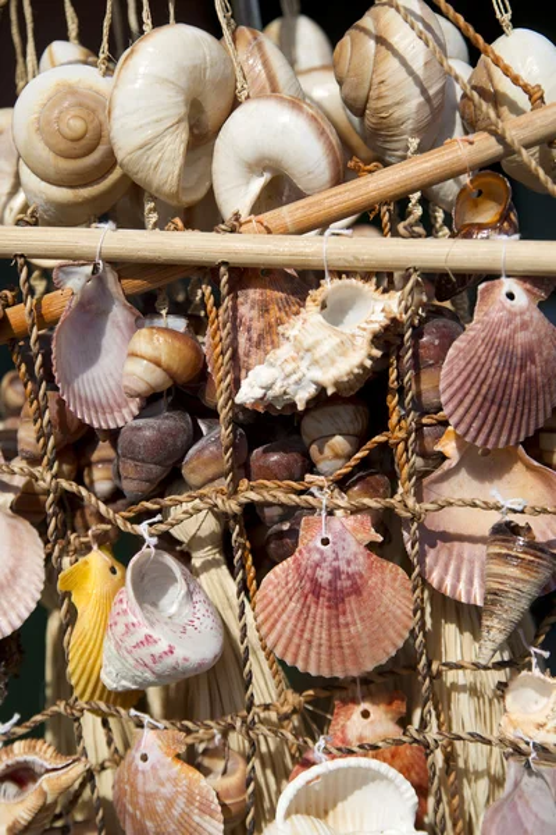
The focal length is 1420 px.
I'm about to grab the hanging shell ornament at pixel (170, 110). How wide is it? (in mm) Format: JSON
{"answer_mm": 36}
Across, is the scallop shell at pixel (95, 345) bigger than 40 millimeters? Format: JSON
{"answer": false}
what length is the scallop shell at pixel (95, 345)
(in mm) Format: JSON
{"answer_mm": 49}
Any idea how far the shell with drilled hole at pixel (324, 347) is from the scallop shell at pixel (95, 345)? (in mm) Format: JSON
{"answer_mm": 75}
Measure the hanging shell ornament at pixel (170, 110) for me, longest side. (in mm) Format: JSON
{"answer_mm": 54}
